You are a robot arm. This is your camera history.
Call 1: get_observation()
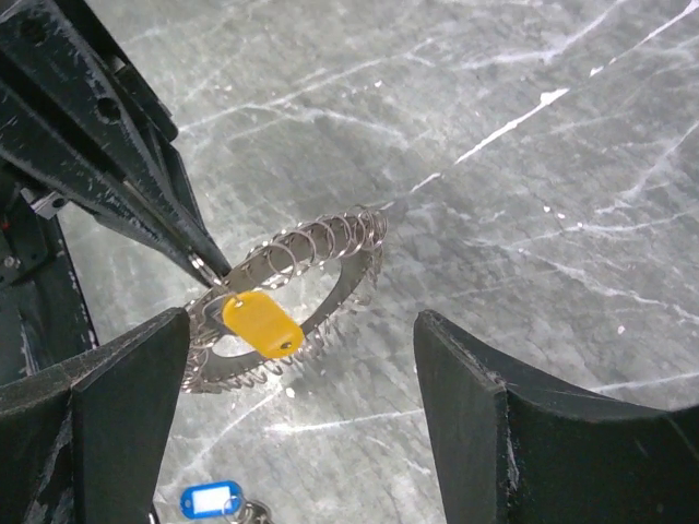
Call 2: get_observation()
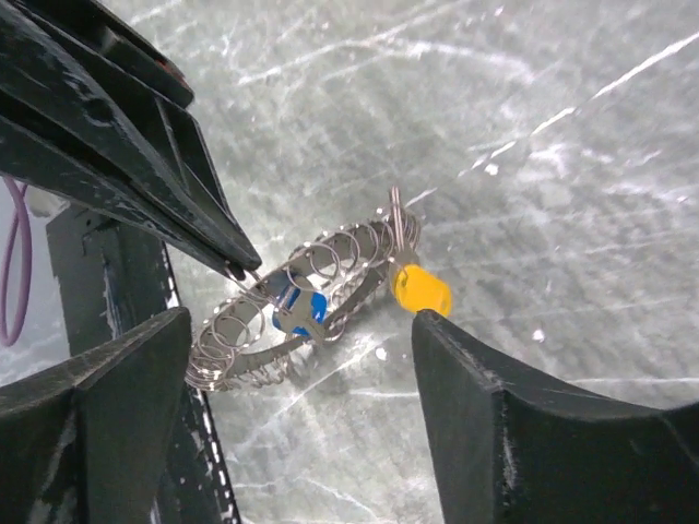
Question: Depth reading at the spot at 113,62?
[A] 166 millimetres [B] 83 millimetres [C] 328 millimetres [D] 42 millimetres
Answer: [A]

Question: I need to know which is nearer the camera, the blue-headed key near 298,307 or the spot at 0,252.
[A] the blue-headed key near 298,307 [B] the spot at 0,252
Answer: [A]

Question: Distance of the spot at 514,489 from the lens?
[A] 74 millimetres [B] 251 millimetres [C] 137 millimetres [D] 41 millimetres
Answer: [A]

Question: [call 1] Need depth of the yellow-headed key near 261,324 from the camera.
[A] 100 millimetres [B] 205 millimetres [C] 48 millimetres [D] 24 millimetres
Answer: [B]

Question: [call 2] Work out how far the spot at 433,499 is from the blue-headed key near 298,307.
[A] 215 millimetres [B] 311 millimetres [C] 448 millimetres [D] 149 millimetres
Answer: [D]

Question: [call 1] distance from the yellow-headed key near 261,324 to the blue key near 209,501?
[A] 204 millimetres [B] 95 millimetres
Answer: [A]

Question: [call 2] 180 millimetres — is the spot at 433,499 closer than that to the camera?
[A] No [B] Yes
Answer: [A]

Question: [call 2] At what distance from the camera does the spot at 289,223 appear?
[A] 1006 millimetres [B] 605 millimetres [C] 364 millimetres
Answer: [C]

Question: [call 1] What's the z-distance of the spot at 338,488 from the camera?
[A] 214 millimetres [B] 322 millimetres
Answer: [B]

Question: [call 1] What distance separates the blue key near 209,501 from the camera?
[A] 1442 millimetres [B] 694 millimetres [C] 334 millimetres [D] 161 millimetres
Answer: [C]

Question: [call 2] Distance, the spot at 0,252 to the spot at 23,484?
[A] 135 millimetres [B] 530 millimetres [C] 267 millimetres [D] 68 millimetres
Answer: [B]

